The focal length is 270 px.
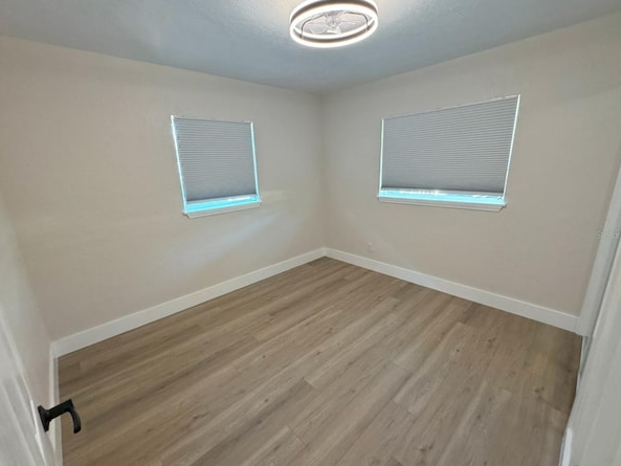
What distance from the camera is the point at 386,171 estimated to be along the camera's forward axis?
10.8 feet

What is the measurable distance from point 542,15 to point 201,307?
3.66 m

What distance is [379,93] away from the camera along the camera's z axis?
3.09 m

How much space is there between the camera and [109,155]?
217cm

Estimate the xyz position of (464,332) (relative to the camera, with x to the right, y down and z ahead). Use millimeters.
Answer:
(1315, 853, 2311)

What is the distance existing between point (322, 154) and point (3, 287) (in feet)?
11.1

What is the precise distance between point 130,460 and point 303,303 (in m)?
1.78

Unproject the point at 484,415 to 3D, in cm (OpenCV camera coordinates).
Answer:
(102, 108, 159)

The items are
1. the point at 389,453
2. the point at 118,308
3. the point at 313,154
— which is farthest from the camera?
the point at 313,154

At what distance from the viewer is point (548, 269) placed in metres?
2.34

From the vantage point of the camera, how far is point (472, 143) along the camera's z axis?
8.45ft

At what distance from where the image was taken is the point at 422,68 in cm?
270

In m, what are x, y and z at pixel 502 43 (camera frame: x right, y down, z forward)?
(1.55, -1.53, 2.20)

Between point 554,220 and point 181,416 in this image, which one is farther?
point 554,220

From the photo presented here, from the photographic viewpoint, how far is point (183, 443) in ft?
4.81

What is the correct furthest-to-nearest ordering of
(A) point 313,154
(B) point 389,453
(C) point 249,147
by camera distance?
(A) point 313,154
(C) point 249,147
(B) point 389,453

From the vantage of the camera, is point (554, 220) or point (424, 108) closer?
point (554, 220)

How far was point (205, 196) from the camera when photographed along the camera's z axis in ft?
9.28

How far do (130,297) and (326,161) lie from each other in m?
2.88

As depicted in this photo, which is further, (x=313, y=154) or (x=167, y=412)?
(x=313, y=154)

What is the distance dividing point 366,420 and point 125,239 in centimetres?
238

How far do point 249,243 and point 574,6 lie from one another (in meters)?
3.25

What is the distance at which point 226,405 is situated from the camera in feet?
5.54
